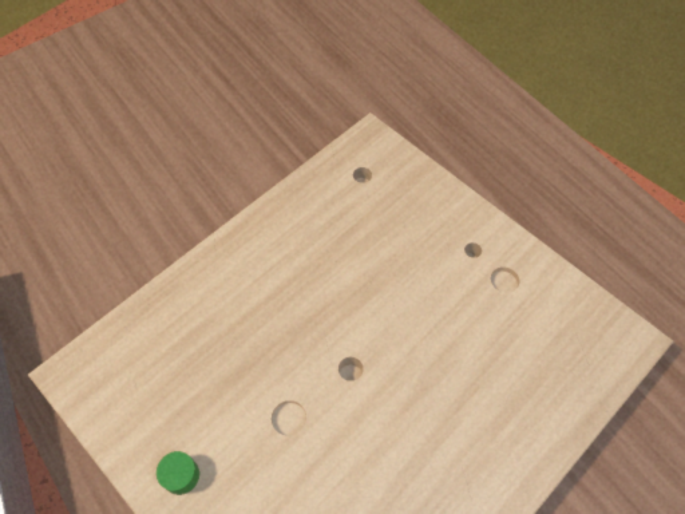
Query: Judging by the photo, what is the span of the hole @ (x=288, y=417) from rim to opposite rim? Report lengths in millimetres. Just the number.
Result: 13
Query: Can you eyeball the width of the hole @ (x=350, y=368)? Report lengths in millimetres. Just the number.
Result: 10
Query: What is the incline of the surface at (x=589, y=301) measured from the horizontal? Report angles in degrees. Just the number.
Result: 0
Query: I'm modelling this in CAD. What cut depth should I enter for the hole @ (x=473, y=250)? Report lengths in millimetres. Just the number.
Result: 9
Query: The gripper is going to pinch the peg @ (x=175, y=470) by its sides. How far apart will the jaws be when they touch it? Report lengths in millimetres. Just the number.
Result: 13
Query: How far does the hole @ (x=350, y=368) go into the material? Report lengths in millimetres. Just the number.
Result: 9
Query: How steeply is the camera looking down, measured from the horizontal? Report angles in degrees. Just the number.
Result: 61
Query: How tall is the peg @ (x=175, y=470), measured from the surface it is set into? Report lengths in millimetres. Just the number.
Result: 9
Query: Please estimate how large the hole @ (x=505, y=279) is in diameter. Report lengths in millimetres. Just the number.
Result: 12
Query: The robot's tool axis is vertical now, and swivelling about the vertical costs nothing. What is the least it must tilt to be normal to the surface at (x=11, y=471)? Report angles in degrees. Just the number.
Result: 90
